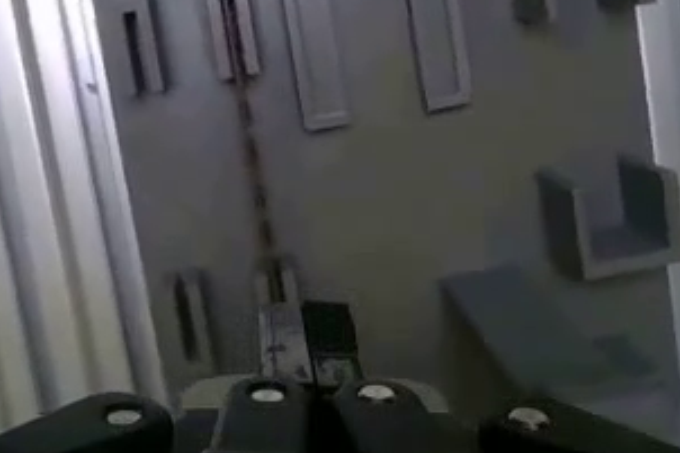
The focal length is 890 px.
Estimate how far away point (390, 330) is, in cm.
35.7
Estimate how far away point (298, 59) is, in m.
0.337
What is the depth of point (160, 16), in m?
0.342
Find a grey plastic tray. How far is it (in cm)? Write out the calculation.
Location: (469, 190)
Edge pixels: (138, 235), (650, 154)
Size in pixels = sqrt((650 - 138)^2 + (235 - 154)^2) = 518 px
Actual size: about 20.4 cm
Depth = focal length * actual size / size in pixels = 890 * 20.4 / 518 = 35.1 cm
